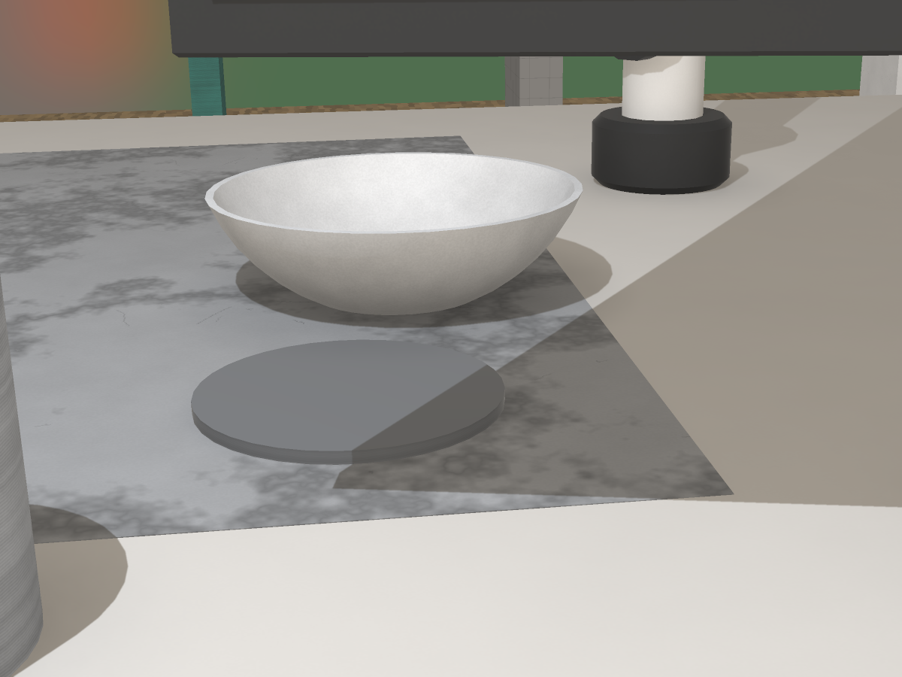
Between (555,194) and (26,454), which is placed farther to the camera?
(555,194)

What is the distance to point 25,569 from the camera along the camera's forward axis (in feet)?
0.910

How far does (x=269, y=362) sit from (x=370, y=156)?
6.52 inches

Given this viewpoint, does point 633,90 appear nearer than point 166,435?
No

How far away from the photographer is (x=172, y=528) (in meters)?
0.333

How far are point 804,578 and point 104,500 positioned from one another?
0.174 m

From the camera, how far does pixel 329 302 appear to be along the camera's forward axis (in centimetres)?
48.9

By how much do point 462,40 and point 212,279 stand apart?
0.292 meters

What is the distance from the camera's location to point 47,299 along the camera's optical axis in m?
0.521

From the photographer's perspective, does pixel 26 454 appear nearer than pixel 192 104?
Yes

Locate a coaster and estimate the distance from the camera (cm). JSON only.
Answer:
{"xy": [348, 402], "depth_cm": 40.2}

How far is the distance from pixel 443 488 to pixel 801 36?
149mm

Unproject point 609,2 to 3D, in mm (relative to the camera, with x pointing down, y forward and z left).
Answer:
(-66, 266, -31)

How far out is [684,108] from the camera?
0.677 meters

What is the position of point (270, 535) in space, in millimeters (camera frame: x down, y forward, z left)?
(48, 329, 44)

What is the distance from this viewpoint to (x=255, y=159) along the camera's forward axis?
779 millimetres

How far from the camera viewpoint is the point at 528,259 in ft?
1.608

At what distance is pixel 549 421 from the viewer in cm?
39.5
